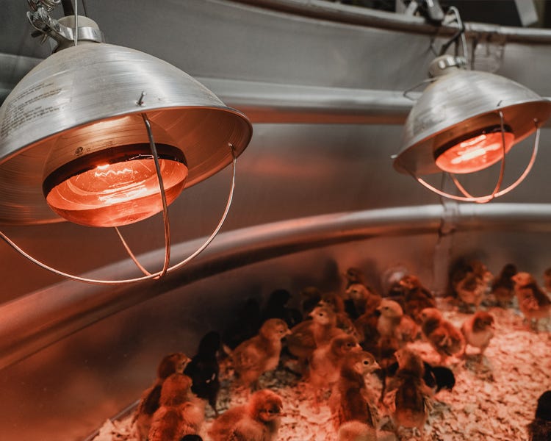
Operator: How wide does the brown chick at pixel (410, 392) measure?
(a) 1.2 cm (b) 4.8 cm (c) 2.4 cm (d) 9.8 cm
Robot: b
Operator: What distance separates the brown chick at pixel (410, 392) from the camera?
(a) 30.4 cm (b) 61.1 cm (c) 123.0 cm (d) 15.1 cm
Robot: b
